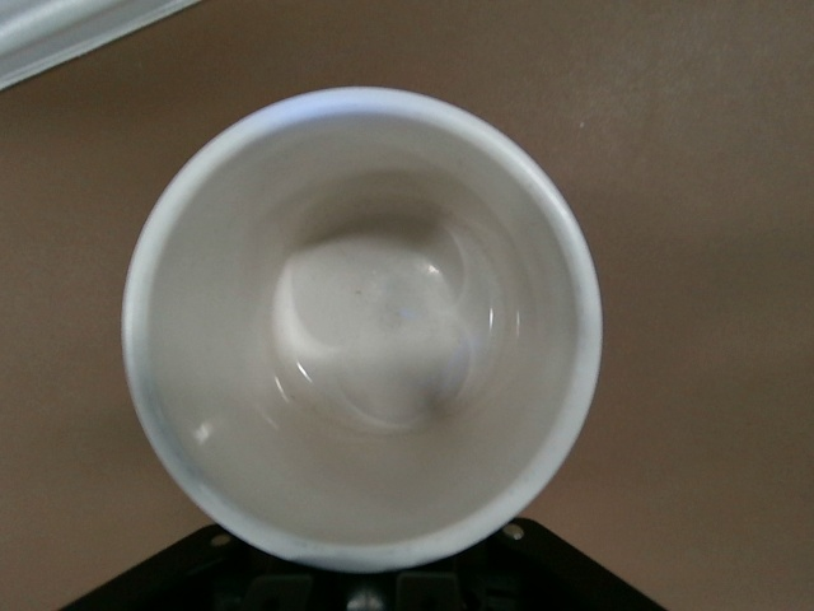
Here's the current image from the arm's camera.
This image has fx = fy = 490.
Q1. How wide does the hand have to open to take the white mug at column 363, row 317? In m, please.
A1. 0.099

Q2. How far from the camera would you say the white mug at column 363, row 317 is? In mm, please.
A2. 179

